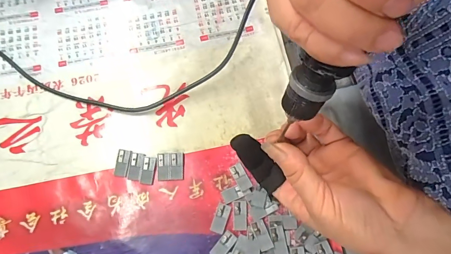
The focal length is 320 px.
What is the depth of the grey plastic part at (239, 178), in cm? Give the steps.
Endpoints: (234, 164), (247, 189)
Real size ≈ 2.8 cm
Size in the image = √((247 - 234)² + (189 - 164)²) = 28 px
Distance = focal length × real size / size in the image = 320 × 2.8 / 28 = 32.0 cm
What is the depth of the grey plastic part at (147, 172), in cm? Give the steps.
Endpoints: (150, 157), (145, 184)
Real size ≈ 2.9 cm
Size in the image = √((150 - 145)² + (184 - 157)²) = 27 px
Distance = focal length × real size / size in the image = 320 × 2.9 / 27 = 34.4 cm
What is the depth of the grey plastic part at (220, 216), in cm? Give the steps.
Endpoints: (225, 204), (216, 233)
Real size ≈ 3.0 cm
Size in the image = √((225 - 216)² + (233 - 204)²) = 30 px
Distance = focal length × real size / size in the image = 320 × 3.0 / 30 = 32.0 cm
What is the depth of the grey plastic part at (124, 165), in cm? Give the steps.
Endpoints: (125, 150), (119, 176)
Real size ≈ 2.8 cm
Size in the image = √((125 - 119)² + (176 - 150)²) = 27 px
Distance = focal length × real size / size in the image = 320 × 2.8 / 27 = 33.2 cm
